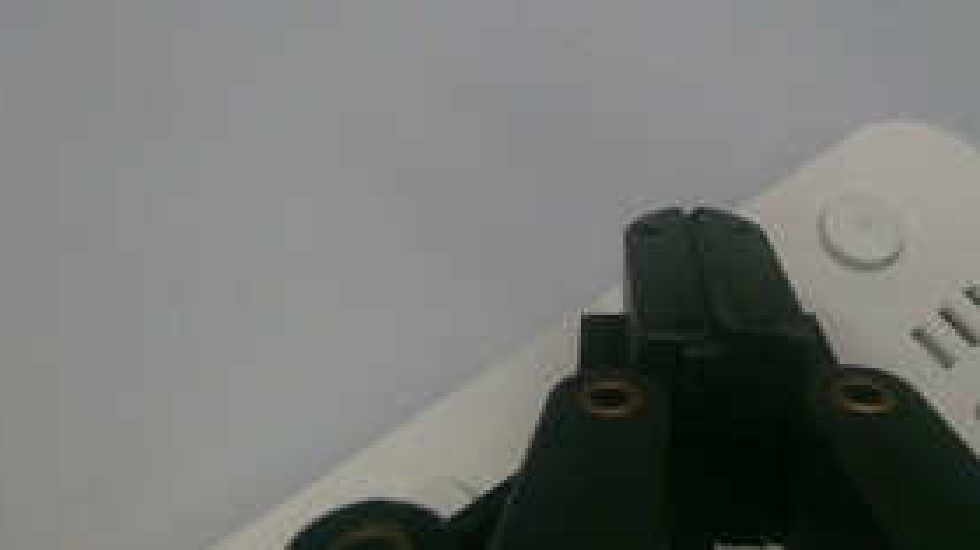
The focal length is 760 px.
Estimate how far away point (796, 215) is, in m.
0.132
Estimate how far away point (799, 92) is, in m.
0.185
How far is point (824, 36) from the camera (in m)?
0.195
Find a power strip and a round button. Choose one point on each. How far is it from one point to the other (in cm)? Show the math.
Power strip: pixel (957, 289), depth ≈ 12.4 cm
Round button: pixel (859, 222), depth ≈ 12.8 cm
Offset across the image ≈ 1.9 cm
Depth offset = 12.8 - 12.4 = 0.4 cm
Straight-line distance = √(offset across the image² + depth offset²) = √(1.9² + 0.4²) = 1.9 cm
